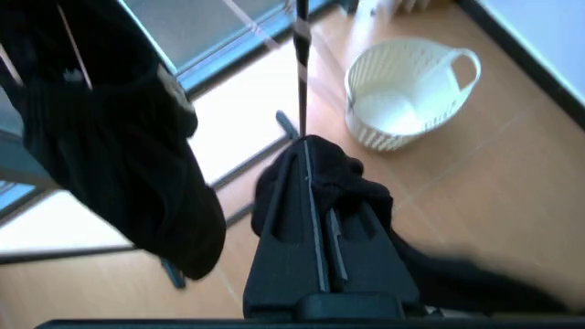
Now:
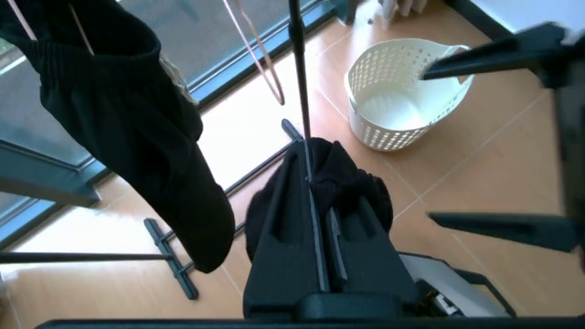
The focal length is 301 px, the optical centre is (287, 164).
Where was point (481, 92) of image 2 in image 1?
[481, 99]
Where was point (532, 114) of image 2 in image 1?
[526, 121]
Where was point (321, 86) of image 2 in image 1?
[318, 78]
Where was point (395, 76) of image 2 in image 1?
[394, 74]
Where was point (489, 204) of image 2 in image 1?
[476, 208]
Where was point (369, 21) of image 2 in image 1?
[372, 11]
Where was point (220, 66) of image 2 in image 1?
[214, 51]
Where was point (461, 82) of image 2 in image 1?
[461, 87]
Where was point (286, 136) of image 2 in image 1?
[280, 128]
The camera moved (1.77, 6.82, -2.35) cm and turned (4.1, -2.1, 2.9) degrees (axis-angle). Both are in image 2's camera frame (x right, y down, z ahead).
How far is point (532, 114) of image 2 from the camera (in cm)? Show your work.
In image 1: (526, 121)
Lens distortion: small
Without the rotation = (526, 121) rotated by (-4.1, 2.1, -2.9) degrees = (540, 129)
Parallax in y = 129 - 114 = 15 px
Pixels from centre = 129 - 164 = -35 px
Depth = (focal length * move down - pixels from centre * move ahead) / parallax = (301 * 6.82 - (-35) * (-2.35)) / 15 = (2052.82 - 82.25) / 15 = 1970.57 / 15 = 131.4 cm
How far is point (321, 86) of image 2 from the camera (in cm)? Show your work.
In image 1: (318, 78)
Lens distortion: small
Without the rotation = (318, 78) rotated by (-4.1, 2.1, -2.9) degrees = (325, 99)
Parallax in y = 99 - 86 = 13 px
Pixels from centre = 99 - 164 = -65 px
Depth = (focal length * move down - pixels from centre * move ahead) / parallax = (301 * 6.82 - (-65) * (-2.35)) / 13 = (2052.82 - 152.75) / 13 = 1900.07 / 13 = 146.2 cm
